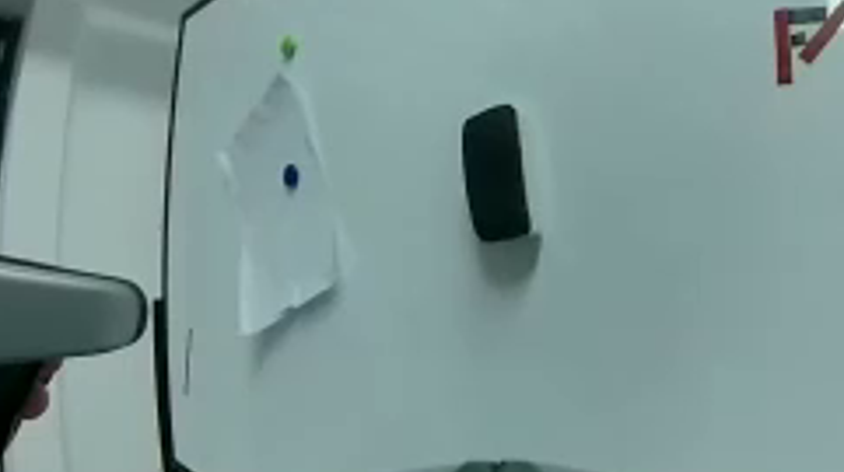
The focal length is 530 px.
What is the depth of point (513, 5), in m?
0.49
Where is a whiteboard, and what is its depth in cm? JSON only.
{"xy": [772, 302], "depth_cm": 34.0}
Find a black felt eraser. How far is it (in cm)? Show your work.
Pixel: (492, 134)
Endpoints: (486, 111), (504, 239)
Size in the image = sqrt((504 - 486)**2 + (239 - 111)**2) = 129 px
Physical size ~ 11.2 cm
Depth = focal length * physical size / size in the image = 530 * 11.2 / 129 = 46.0 cm
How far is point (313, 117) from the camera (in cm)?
65.7
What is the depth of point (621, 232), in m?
0.41
